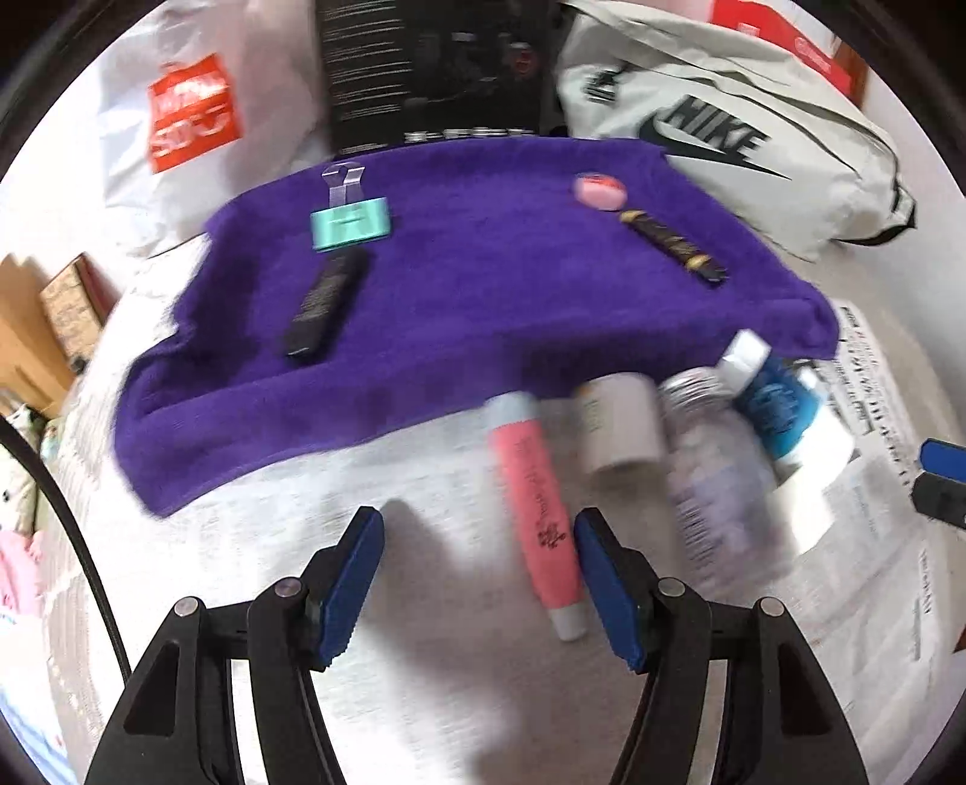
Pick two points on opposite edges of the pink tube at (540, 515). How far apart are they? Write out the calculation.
Real size ≈ 1.6 cm
Edge pixels: (515, 523), (565, 509)
Size in the image = √((565 - 515)² + (523 - 509)²) = 52 px
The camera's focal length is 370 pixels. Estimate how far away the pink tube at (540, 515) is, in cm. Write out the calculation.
Depth = focal length · real size / size in the image = 370 · 1.6 / 52 = 11.4 cm
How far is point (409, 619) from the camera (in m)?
0.10
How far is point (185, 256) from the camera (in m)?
0.23
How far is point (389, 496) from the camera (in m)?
0.13
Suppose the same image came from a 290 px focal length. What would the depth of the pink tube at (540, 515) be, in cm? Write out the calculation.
Depth = focal length · real size / size in the image = 290 · 1.6 / 52 = 8.9 cm
